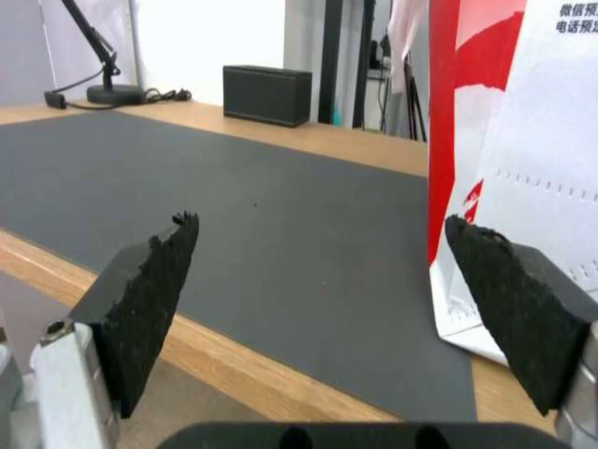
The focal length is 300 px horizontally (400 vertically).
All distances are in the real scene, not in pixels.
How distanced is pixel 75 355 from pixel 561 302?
11.8cm

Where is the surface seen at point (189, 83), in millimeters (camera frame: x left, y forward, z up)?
(355, 971, 342)

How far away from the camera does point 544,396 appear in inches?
3.31

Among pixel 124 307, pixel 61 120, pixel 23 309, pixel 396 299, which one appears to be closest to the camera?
pixel 124 307

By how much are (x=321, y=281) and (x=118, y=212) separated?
26.5 cm

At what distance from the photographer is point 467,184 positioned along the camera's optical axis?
0.209m

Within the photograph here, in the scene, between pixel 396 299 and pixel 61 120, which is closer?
pixel 396 299

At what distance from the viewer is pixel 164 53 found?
0.977 meters

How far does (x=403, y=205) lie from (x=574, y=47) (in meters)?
0.275

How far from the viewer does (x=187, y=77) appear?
3.177 ft

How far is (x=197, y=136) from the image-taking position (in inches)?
24.94

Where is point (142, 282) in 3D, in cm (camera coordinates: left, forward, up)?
(4.6, 8.8, -1.2)

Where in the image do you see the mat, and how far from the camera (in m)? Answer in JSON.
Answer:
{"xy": [250, 212], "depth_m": 0.393}

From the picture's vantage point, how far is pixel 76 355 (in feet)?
0.215

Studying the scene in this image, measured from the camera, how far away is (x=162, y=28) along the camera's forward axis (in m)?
0.955

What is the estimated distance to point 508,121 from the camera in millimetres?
187

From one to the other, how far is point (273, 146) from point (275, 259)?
1.089 feet

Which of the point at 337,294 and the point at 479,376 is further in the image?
the point at 337,294
